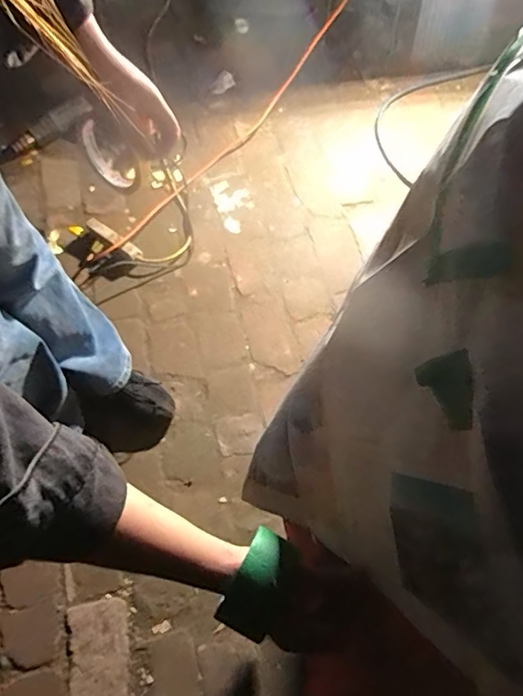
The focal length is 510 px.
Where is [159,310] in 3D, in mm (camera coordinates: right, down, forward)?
(-254, -93, 1269)

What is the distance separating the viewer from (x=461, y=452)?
0.280m

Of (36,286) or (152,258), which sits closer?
(36,286)

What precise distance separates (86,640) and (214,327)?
0.692m

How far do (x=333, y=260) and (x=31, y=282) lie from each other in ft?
2.559

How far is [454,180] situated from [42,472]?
0.336 meters

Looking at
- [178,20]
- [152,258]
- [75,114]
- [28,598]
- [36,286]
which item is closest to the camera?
[36,286]

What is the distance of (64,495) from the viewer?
357 millimetres

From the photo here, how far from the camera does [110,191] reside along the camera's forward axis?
1400 mm

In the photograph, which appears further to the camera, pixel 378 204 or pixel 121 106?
pixel 378 204

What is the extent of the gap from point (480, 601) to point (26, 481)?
11.19 inches

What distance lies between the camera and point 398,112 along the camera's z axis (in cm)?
160.1

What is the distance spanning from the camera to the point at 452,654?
0.977ft

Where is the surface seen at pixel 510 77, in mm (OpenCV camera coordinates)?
(151, -164, 310)

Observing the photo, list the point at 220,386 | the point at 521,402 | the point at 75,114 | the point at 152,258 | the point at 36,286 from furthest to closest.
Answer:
the point at 75,114 > the point at 152,258 > the point at 220,386 > the point at 36,286 > the point at 521,402

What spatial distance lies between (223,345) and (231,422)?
0.195 m

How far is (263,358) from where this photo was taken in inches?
46.83

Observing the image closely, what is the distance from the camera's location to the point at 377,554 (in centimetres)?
41.8

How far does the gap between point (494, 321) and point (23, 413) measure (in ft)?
1.047

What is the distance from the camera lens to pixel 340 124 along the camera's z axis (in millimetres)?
1548

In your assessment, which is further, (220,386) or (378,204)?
(378,204)

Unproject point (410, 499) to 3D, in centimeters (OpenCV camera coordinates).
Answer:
(10.1, 10.3, 34.6)

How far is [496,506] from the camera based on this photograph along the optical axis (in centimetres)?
24.6
